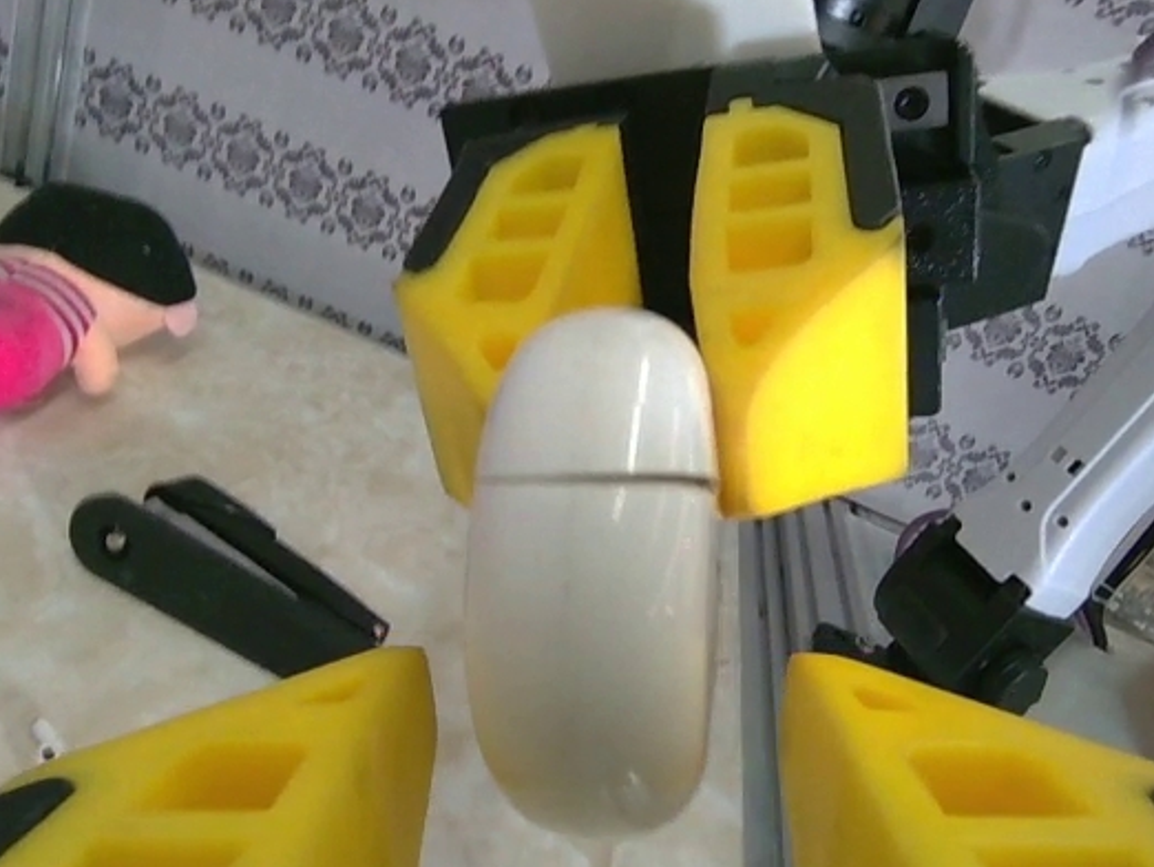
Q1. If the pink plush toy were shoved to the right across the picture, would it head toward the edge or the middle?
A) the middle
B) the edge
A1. A

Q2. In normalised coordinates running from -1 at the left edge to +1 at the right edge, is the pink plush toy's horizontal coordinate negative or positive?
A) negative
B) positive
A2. A

